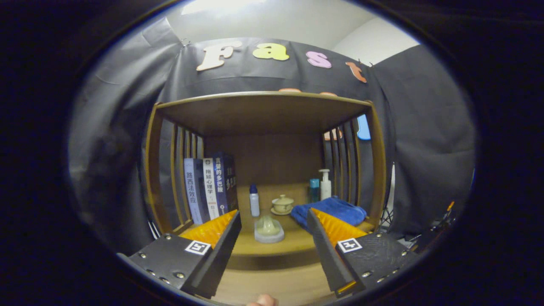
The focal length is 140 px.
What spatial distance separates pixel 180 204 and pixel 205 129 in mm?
303

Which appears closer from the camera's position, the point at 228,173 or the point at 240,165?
the point at 228,173

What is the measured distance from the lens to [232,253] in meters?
0.226

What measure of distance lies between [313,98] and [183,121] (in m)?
0.359

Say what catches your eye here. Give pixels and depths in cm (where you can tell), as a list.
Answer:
- pale wooden counter (272,247): 25.8 cm
- plain white ceiling (276,21)

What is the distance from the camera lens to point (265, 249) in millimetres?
253

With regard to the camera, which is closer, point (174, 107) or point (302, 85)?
point (174, 107)

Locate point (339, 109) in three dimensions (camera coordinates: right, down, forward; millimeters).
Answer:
(177, -153, 330)

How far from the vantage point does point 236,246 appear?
0.258m

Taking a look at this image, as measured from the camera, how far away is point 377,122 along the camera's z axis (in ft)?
0.900

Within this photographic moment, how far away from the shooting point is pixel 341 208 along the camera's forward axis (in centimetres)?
35.4

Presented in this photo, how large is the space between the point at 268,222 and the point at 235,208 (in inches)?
8.74

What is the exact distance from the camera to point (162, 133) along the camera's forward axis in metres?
0.501

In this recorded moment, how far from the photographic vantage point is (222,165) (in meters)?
0.407

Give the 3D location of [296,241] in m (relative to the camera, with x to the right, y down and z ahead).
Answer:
(0.052, 0.234, 0.284)

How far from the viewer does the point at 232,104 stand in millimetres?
282

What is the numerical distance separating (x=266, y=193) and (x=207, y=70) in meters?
0.822

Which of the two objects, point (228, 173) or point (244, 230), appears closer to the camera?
point (244, 230)
